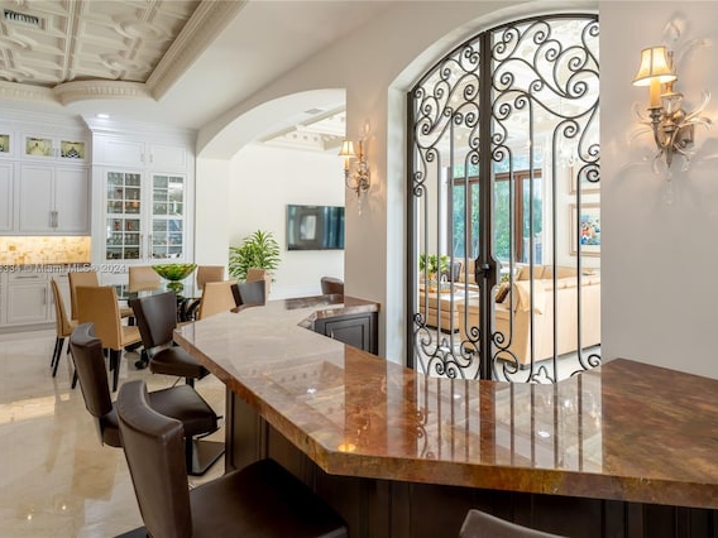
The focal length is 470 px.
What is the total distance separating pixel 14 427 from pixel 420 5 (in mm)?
4040

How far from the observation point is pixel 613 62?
2.03 meters

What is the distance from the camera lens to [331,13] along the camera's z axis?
3.31 meters

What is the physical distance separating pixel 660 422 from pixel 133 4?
4.34 m

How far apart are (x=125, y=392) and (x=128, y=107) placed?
5944 millimetres

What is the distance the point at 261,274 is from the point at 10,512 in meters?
3.81

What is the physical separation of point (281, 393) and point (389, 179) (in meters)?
2.28

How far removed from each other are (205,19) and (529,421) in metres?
3.88

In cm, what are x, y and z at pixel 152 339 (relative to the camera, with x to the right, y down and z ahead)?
(-122, 41, 278)

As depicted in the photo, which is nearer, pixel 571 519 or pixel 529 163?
pixel 571 519

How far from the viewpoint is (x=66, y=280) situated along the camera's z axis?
253 inches

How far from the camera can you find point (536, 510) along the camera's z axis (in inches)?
44.1

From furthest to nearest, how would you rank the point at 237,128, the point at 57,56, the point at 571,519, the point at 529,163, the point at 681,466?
the point at 237,128, the point at 57,56, the point at 529,163, the point at 571,519, the point at 681,466

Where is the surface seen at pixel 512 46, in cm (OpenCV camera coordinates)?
(92, -133, 277)

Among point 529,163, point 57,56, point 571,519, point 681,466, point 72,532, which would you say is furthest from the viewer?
point 57,56

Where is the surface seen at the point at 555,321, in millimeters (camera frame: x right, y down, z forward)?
(1058, 282, 2496)

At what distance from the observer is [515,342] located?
321cm

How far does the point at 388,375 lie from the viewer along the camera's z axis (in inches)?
61.7

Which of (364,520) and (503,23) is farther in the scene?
(503,23)

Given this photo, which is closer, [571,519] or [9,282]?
[571,519]

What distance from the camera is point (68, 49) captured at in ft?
15.3

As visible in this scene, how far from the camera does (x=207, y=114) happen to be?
630 centimetres

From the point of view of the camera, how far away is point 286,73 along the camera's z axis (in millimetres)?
4550
